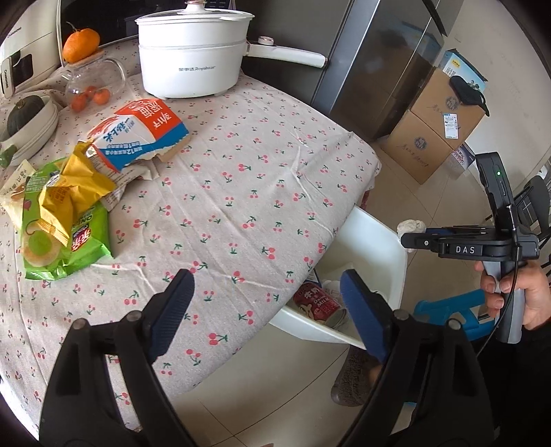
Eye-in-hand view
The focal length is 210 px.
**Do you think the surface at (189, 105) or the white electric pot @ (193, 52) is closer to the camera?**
white electric pot @ (193, 52)

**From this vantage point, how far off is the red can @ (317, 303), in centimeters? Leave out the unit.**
31.6

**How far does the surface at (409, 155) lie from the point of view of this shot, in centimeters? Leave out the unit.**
91.3

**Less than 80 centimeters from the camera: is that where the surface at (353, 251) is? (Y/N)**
Y

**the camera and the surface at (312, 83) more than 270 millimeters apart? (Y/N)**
Y

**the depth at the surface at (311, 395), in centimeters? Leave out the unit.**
37.8

